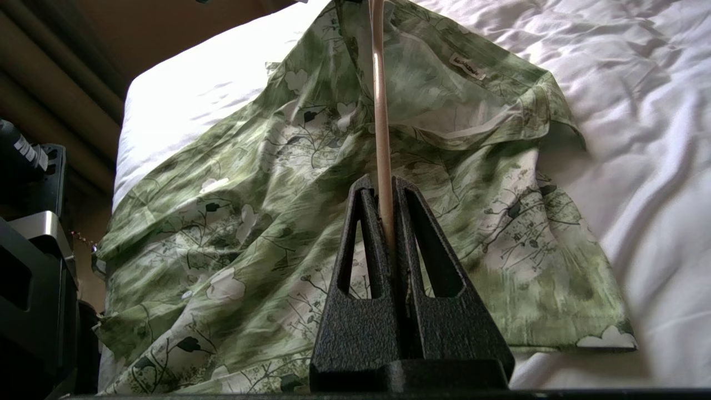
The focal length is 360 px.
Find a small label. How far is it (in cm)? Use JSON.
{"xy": [457, 60], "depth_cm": 44.7}
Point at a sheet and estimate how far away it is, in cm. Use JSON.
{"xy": [623, 53], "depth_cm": 46.4}
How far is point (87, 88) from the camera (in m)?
1.292
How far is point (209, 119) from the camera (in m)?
0.620
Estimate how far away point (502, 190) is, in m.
0.370
